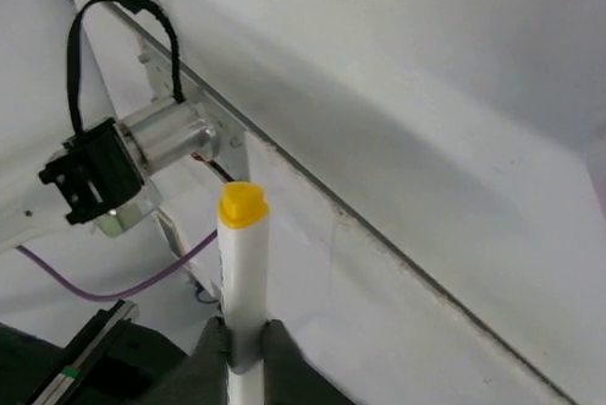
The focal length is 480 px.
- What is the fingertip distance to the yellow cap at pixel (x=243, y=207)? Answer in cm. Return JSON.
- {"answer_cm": 5.0}
